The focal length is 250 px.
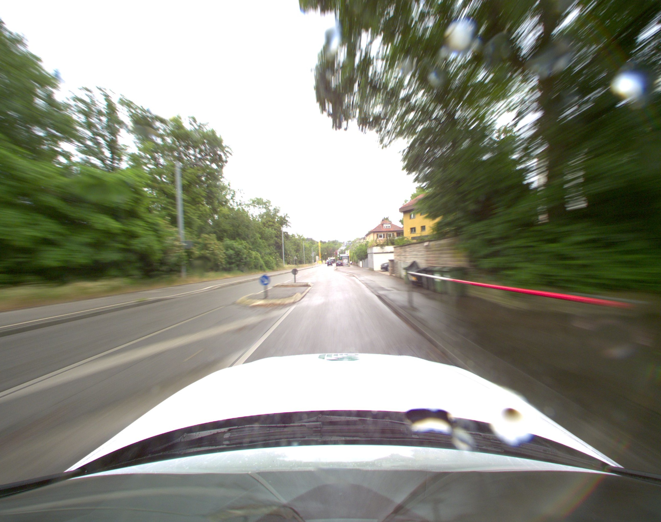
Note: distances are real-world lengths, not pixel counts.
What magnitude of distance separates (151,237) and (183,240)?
5506 millimetres

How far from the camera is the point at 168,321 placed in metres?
6.42

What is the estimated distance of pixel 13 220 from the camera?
29.4ft

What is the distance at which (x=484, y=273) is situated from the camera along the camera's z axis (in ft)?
26.8

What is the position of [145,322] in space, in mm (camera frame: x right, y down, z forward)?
(-4790, 1574, 6237)

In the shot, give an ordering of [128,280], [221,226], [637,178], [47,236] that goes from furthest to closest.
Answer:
1. [221,226]
2. [128,280]
3. [47,236]
4. [637,178]

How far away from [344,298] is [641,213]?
809 centimetres

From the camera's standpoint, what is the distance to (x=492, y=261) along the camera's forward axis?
6.90m

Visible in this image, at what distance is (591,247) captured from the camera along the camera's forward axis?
17.3 feet

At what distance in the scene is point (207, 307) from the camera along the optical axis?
327 inches

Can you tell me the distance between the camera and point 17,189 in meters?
9.66

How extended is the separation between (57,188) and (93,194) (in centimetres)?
147

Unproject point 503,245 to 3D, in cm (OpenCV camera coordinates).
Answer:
(446, -36, 658)

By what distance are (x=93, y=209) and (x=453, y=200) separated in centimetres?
1585

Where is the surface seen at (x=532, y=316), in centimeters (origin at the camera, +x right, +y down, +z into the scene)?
(442, 126, 554)

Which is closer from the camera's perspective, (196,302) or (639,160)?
(639,160)

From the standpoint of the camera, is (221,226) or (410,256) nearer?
(410,256)

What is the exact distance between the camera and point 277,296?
31.0 ft

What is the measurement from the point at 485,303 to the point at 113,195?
16592mm

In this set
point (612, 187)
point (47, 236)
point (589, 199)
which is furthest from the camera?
point (47, 236)

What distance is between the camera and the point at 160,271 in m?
15.5

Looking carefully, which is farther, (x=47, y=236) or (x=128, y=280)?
(x=128, y=280)

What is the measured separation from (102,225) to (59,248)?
173 cm
